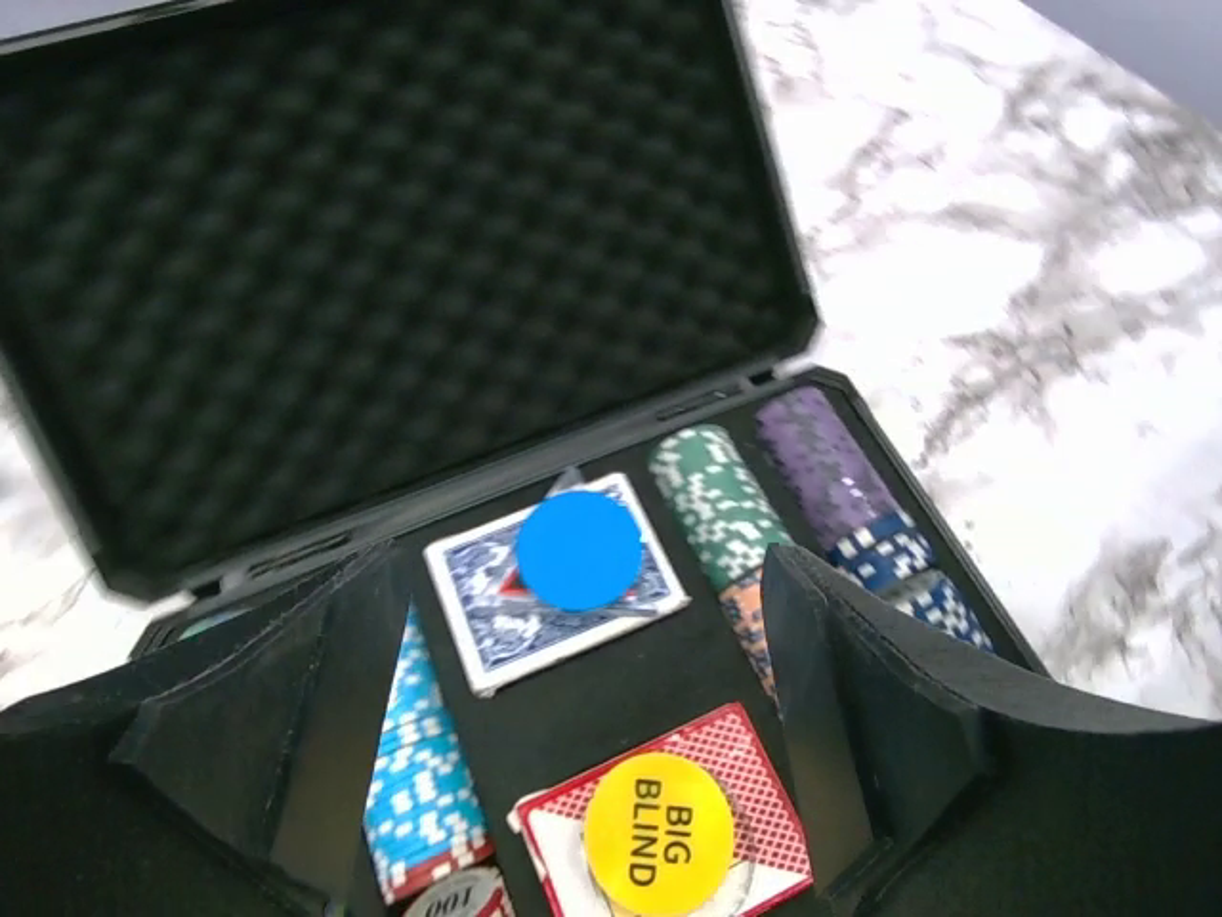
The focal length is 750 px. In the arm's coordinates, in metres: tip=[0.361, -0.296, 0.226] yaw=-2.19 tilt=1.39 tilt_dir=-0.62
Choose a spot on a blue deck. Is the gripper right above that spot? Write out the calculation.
Blue deck: pixel (501, 621)
Going straight down, the gripper lands at: (593, 718)
Offset right in the image ≈ -0.037 m
Offset up in the image ≈ 0.035 m
Image right, in the arm's axes = (cos(yaw), sin(yaw)) = (cos(-2.19), sin(-2.19)) = (-0.580, -0.814)
Image up, in the arm's axes = (-sin(yaw), cos(yaw)) = (0.814, -0.580)
Move = offset right × image right + offset up × image up = -0.037 × (-0.580, -0.814) + 0.035 × (0.814, -0.580) = (0.050, 0.010) m
Goal = tip + move = (0.361, -0.296) + (0.050, 0.010) = (0.411, -0.286) m
Length of the move = √(0.050² + 0.010²) = 0.051 m
Lined up (within 0.02 m)? 0.051 ≥ 0.02, so no
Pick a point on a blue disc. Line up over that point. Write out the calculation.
Blue disc: pixel (579, 551)
Going straight down, the gripper lands at: (593, 718)
Offset right in the image ≈ -0.006 m
Offset up in the image ≈ 0.058 m
Image right, in the arm's axes = (cos(yaw), sin(yaw)) = (cos(-2.19), sin(-2.19)) = (-0.580, -0.814)
Image up, in the arm's axes = (-sin(yaw), cos(yaw)) = (0.814, -0.580)
Move = offset right × image right + offset up × image up = -0.006 × (-0.580, -0.814) + 0.058 × (0.814, -0.580) = (0.051, -0.029) m
Goal = tip + move = (0.361, -0.296) + (0.051, -0.029) = (0.412, -0.325) m
Length of the move = √(0.051² + (-0.029)²) = 0.059 m
Lined up already (within 0.02 m)? 0.059 ≥ 0.02, so no
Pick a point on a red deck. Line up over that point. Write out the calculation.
Red deck: pixel (764, 765)
Going straight down, the gripper lands at: (593, 718)
Offset right in the image ≈ 0.062 m
Offset up in the image ≈ -0.018 m
Image right, in the arm's axes = (cos(yaw), sin(yaw)) = (cos(-2.19), sin(-2.19)) = (-0.580, -0.814)
Image up, in the arm's axes = (-sin(yaw), cos(yaw)) = (0.814, -0.580)
Move = offset right × image right + offset up × image up = 0.062 × (-0.580, -0.814) + (-0.018) × (0.814, -0.580) = (-0.051, -0.040) m
Goal = tip + move = (0.361, -0.296) + (-0.051, -0.040) = (0.310, -0.336) m
Length of the move = √((-0.051)² + (-0.040)²) = 0.065 m
Lined up already (within 0.02 m)? 0.065 ≥ 0.02, so no
